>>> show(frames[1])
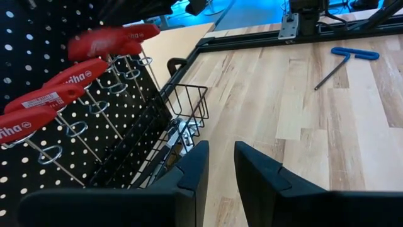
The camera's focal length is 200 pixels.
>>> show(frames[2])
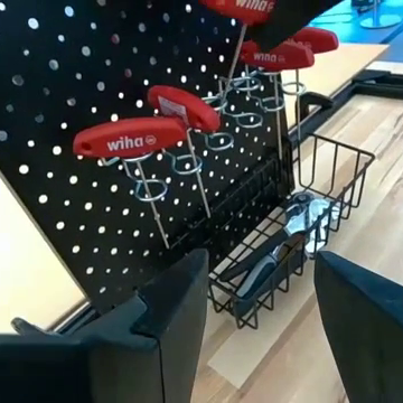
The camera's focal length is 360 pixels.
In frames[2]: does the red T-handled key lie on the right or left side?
Right
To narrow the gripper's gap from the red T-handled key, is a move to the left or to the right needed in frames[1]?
Left
